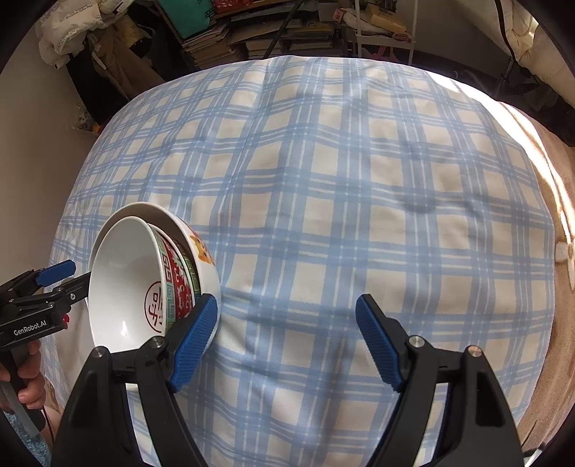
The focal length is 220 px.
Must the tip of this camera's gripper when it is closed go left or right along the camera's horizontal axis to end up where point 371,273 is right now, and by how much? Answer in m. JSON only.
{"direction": "right", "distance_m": 0.058}

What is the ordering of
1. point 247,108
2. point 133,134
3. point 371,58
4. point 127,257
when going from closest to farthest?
point 127,257
point 247,108
point 133,134
point 371,58

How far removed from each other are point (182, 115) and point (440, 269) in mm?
337

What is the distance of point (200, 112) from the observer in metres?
0.231

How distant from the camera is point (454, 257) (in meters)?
0.131

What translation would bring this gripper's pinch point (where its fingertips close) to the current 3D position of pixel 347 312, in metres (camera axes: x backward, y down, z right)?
(-0.011, 0.013, 0.040)

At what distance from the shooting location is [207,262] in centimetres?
13.2

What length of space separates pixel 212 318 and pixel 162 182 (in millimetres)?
172

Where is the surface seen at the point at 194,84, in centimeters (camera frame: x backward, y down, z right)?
(-27.1, -25.0, -14.9)

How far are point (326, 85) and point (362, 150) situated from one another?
101 millimetres

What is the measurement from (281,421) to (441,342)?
133 mm

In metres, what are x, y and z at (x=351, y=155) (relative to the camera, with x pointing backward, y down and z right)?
(-0.173, -0.071, 0.055)

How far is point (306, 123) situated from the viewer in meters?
0.183

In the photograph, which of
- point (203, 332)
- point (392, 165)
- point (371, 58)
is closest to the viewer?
point (203, 332)

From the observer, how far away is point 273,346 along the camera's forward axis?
0.144 m

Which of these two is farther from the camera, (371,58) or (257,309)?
(371,58)

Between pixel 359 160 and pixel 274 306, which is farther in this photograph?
pixel 359 160

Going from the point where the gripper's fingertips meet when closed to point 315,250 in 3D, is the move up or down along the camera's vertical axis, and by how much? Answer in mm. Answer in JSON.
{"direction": "up", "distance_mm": 28}

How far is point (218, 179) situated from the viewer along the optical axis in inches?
7.74

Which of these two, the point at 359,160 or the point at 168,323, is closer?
the point at 168,323

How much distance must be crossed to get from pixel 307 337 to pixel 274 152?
0.495ft

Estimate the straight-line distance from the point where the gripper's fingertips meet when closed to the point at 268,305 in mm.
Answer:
27

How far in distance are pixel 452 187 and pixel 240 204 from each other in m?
0.183

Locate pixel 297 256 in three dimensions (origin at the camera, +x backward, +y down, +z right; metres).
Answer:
(-0.157, 0.012, 0.008)

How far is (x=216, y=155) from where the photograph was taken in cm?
20.8

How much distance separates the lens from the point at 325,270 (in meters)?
0.152

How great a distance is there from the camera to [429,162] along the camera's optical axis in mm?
158
